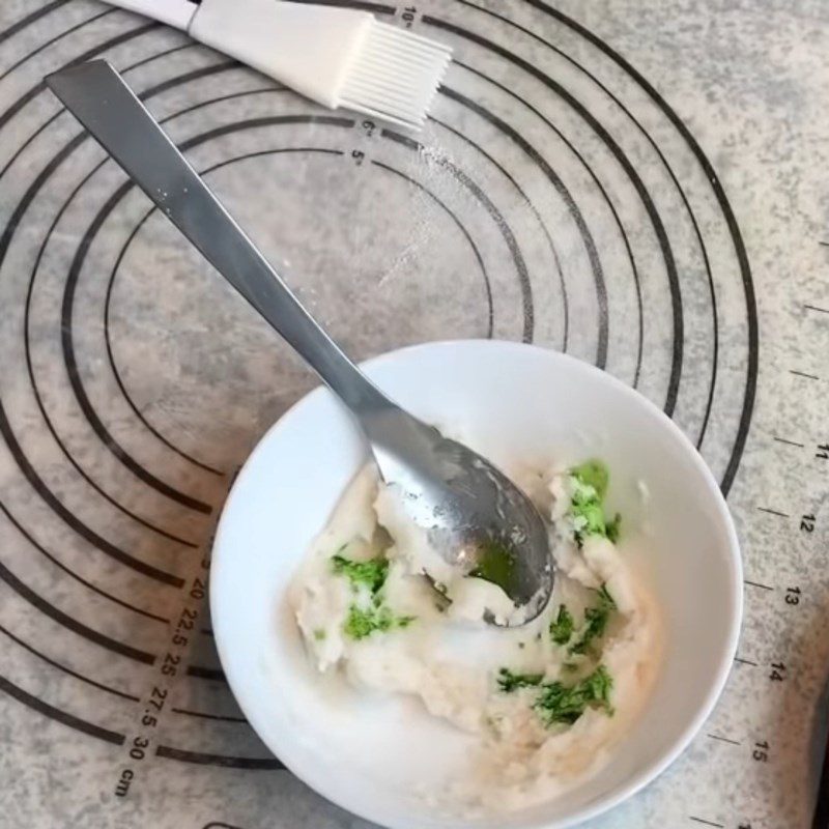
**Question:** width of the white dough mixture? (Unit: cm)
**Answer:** I'd say 10.5 centimetres.

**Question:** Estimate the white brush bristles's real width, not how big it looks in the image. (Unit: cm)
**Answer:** Roughly 3.7 centimetres.

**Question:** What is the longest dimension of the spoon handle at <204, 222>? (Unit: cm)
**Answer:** I'd say 12.9 centimetres.

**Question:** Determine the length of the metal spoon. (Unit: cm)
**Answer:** Estimated 20.4 centimetres.

